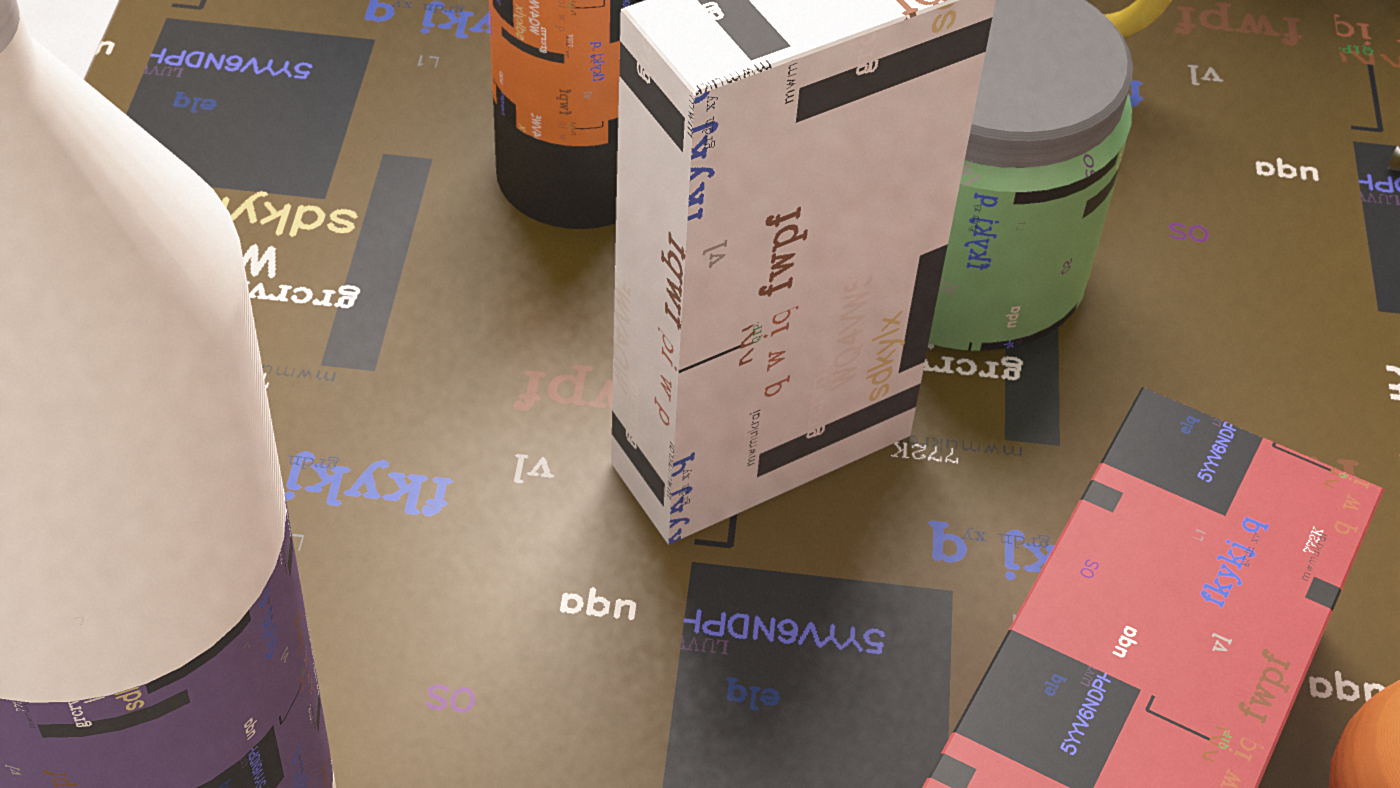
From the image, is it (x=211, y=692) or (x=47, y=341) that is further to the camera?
(x=211, y=692)

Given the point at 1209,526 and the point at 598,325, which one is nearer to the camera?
the point at 1209,526

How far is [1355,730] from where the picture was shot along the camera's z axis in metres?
0.56

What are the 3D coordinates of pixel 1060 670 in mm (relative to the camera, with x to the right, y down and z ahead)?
(94, 72, 540)

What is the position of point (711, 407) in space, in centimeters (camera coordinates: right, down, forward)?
(0.3, 0.4, 60.3)

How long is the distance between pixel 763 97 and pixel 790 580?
0.589 feet

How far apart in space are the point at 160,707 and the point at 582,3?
0.30 meters

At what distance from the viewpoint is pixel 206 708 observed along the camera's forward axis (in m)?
0.44

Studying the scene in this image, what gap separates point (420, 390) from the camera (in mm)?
681

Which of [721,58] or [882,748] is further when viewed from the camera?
[882,748]

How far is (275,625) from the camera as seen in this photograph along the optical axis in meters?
0.46

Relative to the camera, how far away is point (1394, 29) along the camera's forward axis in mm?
825

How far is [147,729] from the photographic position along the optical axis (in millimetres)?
437

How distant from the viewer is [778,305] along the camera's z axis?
58.5 cm

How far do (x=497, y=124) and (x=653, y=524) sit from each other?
0.530 feet

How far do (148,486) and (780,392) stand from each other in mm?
265

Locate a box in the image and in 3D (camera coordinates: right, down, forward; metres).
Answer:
(779,237), at (0.022, -0.042, 0.562)

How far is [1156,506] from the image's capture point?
0.58 m
